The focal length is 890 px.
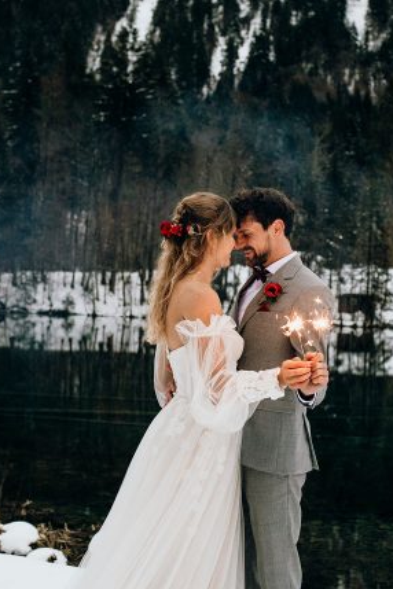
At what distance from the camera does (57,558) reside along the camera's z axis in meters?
9.02

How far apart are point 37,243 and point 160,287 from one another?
5508cm

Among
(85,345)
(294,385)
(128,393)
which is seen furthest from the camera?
(85,345)

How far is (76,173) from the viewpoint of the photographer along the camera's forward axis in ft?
211

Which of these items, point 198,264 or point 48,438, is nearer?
point 198,264

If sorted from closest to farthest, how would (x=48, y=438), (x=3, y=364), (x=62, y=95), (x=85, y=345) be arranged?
(x=48, y=438)
(x=3, y=364)
(x=85, y=345)
(x=62, y=95)

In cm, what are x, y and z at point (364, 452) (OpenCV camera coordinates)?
(322, 303, 1688)

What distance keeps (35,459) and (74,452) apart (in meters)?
0.87

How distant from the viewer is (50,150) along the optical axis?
6569 centimetres

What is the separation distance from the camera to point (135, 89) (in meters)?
71.8

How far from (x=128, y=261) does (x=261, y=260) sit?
179ft

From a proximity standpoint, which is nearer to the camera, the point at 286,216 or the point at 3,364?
the point at 286,216

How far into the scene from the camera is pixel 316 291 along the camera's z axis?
424 centimetres

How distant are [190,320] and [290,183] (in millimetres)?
61527

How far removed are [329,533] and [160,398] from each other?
780 centimetres

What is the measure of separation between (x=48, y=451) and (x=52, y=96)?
62425 millimetres

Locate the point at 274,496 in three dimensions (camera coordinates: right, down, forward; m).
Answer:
(0.37, 0.97, 4.27)

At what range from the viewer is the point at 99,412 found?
20107mm

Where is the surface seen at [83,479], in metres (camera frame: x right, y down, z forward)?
(-1.76, 2.89, 13.99)

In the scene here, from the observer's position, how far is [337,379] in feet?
90.0

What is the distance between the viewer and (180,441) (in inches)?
165

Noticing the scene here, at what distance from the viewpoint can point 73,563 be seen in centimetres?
967

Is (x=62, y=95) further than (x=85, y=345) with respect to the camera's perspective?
Yes
